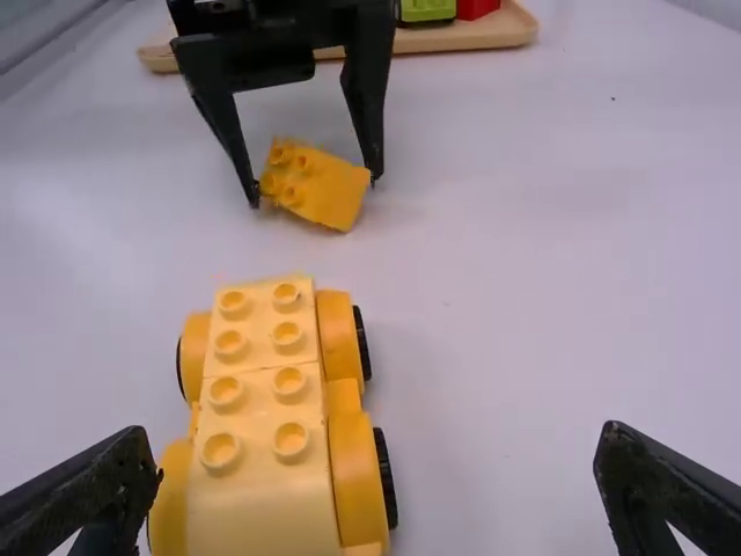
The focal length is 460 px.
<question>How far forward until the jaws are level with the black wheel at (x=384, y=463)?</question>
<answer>1.4 cm.</answer>
